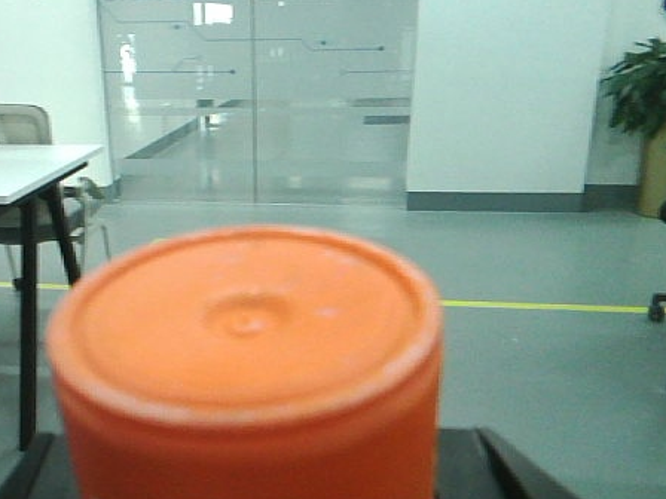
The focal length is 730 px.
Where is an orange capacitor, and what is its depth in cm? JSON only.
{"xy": [247, 437], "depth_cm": 6.7}
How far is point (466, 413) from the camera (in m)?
2.112
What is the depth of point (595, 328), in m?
2.624
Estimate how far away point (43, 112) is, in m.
2.397
